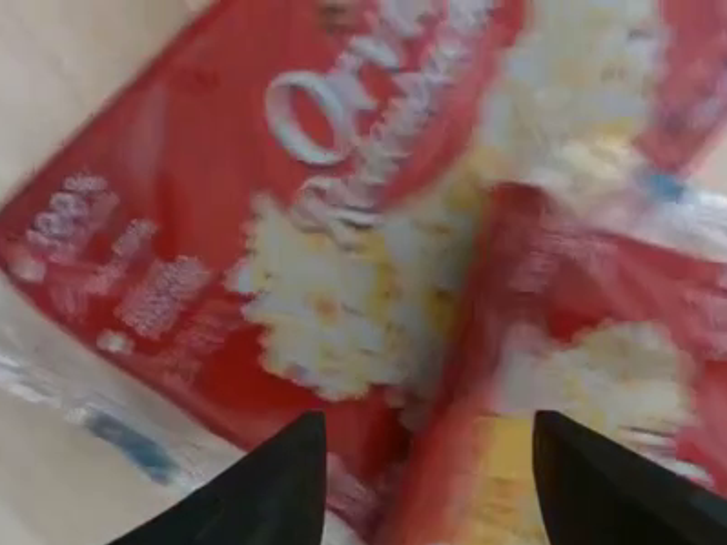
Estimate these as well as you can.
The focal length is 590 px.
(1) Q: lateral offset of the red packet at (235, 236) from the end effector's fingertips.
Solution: left by 0.040 metres
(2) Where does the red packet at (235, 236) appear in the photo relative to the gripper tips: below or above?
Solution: above
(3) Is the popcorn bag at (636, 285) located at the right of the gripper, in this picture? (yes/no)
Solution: yes
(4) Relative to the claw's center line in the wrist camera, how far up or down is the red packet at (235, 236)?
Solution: up by 0.032 metres
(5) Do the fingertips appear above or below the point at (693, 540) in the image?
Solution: above
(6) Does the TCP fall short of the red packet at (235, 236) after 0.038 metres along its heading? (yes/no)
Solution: no
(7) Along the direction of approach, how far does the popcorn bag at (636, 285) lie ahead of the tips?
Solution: 0.031 metres
